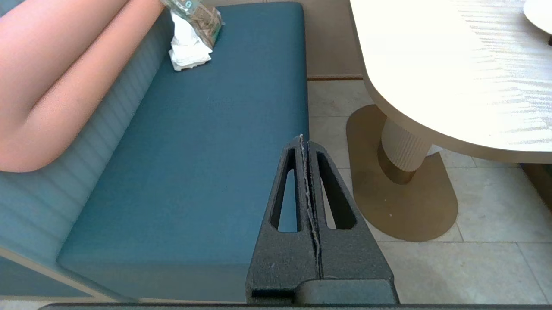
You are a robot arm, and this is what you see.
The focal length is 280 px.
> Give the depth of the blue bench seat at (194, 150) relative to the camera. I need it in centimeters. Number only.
66.7
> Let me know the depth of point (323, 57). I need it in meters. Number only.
1.354
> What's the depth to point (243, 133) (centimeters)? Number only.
69.3
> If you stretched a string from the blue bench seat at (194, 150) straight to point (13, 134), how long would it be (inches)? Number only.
12.4
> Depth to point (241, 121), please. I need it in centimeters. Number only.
72.1
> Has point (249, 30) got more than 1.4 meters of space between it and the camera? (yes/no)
no
